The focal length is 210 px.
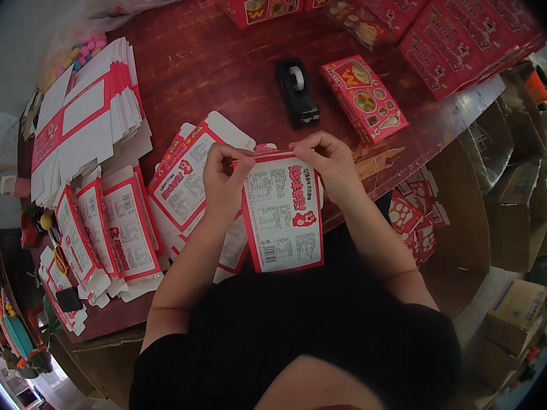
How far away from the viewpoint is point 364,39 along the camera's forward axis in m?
0.427

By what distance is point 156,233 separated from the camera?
1.337 ft

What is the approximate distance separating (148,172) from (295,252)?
1.234 ft

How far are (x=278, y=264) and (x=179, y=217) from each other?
0.232m

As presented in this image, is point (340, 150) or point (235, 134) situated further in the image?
point (235, 134)

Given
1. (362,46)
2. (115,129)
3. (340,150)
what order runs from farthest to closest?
(362,46)
(115,129)
(340,150)

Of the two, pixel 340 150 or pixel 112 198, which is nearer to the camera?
pixel 340 150

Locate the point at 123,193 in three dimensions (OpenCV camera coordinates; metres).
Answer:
(-0.316, -0.023, 0.368)

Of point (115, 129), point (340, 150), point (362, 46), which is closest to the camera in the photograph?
point (340, 150)

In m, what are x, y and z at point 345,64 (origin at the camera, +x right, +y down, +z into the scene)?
(0.174, -0.326, 0.399)

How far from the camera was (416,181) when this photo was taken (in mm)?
921

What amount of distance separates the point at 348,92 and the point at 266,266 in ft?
1.257

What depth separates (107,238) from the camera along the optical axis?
0.327m

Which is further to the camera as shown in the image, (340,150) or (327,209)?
(327,209)

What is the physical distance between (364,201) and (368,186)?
7.02 inches

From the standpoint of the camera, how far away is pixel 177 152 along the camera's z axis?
43.7 cm

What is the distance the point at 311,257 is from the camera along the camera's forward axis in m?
0.356

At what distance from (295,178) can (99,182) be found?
396 mm

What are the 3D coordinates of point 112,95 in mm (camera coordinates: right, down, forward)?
(-369, -252, 338)

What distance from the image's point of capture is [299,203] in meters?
0.326

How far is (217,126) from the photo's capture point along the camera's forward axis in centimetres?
43.2

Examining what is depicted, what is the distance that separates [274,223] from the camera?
33.2 cm

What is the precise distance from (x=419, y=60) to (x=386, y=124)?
0.301 m
